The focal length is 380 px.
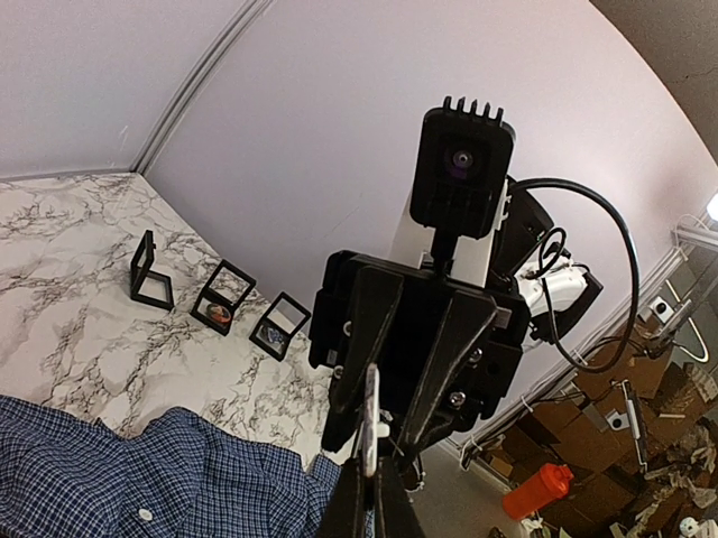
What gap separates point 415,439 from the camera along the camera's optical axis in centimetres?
10.6

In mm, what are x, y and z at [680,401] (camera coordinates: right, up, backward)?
(2269, -910, -1981)

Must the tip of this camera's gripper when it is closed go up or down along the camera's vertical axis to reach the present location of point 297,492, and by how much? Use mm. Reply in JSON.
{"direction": "down", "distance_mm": 202}

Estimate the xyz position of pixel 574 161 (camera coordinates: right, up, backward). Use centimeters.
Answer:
(41.1, 22.5, -64.7)

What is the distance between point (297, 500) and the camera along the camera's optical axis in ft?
1.252

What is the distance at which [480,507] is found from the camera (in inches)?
26.68

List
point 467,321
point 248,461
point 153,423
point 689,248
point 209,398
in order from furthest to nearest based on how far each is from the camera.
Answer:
point 689,248 > point 209,398 > point 248,461 > point 153,423 > point 467,321

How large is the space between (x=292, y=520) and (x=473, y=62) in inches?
31.27

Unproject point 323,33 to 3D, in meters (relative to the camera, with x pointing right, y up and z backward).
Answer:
(-0.087, 0.490, -0.653)

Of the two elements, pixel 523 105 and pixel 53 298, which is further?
pixel 523 105

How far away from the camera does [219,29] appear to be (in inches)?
24.87

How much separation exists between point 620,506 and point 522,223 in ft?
10.666

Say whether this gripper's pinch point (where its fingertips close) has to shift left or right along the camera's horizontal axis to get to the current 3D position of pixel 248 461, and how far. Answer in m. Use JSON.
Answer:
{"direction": "left", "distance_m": 0.144}

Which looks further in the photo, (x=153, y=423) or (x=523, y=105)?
(x=523, y=105)

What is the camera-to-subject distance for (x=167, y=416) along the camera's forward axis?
351 millimetres

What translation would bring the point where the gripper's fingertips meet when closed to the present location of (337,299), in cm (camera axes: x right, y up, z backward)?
(-1.5, 4.2, -8.5)

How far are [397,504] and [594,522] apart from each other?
3.368 metres

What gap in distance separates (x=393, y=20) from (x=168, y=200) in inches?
24.58

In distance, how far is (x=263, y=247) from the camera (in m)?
0.775

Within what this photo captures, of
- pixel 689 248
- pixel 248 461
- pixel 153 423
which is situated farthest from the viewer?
pixel 689 248

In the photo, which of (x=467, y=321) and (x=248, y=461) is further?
(x=248, y=461)

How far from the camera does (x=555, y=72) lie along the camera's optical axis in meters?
0.609

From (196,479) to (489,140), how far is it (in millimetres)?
372

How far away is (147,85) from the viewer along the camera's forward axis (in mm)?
589

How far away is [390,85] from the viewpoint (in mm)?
664

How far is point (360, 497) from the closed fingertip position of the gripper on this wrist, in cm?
2.1

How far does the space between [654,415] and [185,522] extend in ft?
9.547
